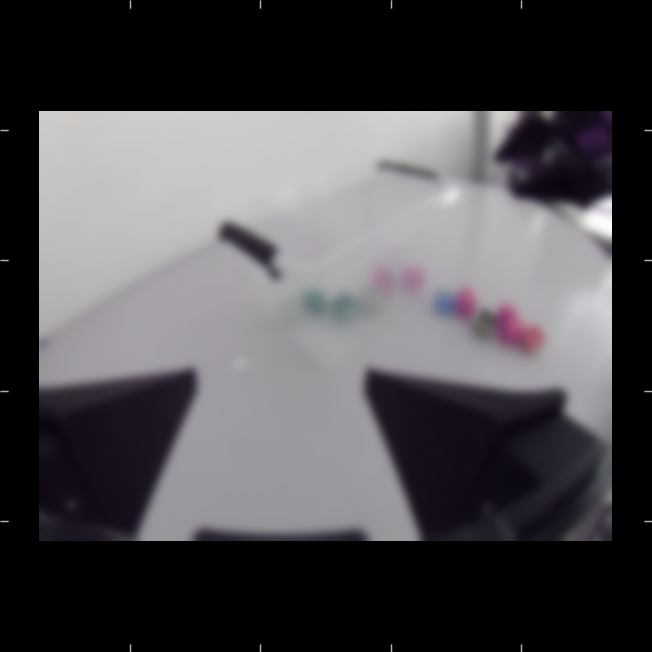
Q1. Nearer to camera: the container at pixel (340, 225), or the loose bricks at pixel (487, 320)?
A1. The loose bricks

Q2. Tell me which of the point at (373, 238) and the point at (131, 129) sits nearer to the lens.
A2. The point at (373, 238)

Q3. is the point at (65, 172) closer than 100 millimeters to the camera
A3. No

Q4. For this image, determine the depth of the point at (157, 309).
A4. 465 millimeters

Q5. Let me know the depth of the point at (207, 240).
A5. 600 millimeters

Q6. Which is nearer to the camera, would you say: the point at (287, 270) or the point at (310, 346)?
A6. The point at (287, 270)

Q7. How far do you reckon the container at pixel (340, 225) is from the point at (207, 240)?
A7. 364 millimeters

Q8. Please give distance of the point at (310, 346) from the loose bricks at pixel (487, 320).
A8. 261 millimeters

